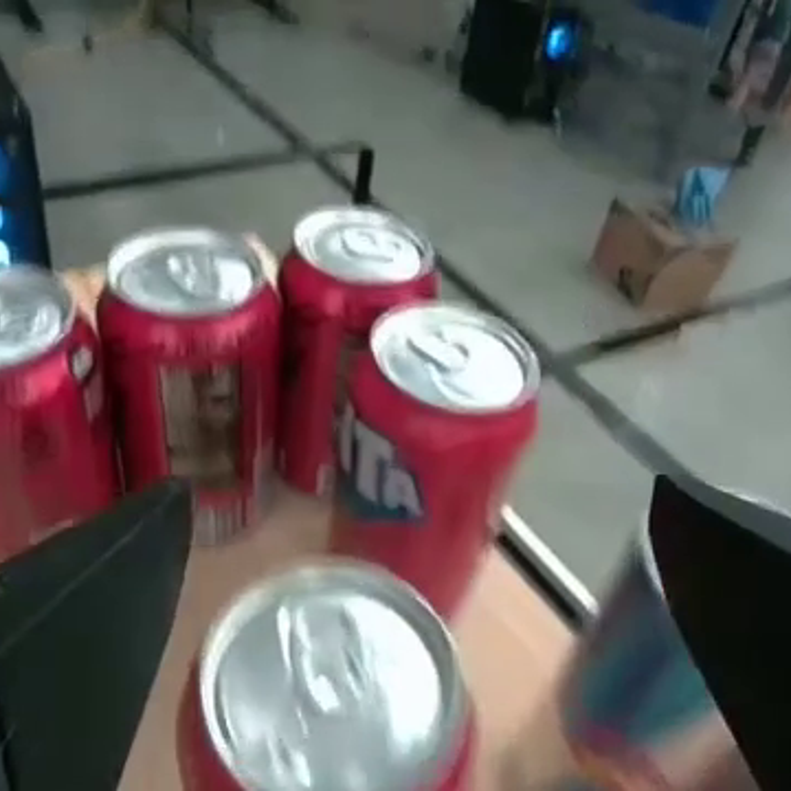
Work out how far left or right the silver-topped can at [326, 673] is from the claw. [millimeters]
Best guess: 18 mm to the left.
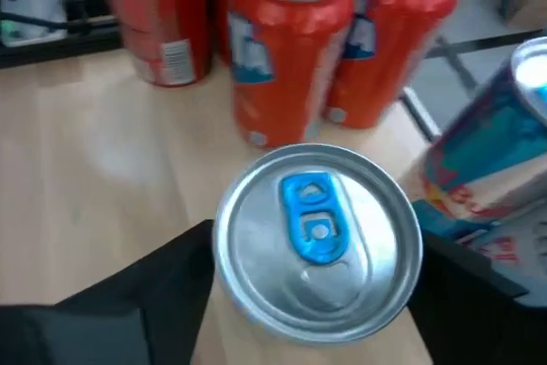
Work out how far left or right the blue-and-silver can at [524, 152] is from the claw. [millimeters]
Best guess: 80 mm to the right.
